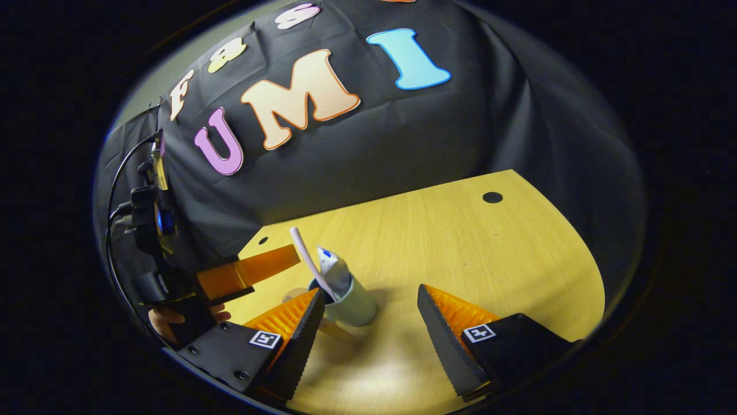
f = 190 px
Query: I need to know which of the spot at pixel (386, 186) and the cup near (356, 305) is farther from the camera.
Result: the spot at pixel (386, 186)
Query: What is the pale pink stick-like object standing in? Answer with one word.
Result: Cup
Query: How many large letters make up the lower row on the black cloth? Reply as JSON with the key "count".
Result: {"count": 3}
Query: If I'm looking through this camera, how far away is the spot at pixel (390, 146)? In centimetres, please.
Result: 51.9 centimetres
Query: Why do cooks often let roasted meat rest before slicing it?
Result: Resting helps the meat keep more of its juices when it is cut.
Query: I want to know how far the cup near (356, 305) is from the spot at pixel (457, 269). In centimetres, please.
Result: 17.1 centimetres
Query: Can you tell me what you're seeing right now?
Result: A wooden table holds a container with a few upright items, between gripper jaws with orange insides, in front of a black cloth with colourful letters on it.
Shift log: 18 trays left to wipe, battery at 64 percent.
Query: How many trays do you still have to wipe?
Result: 18 trays
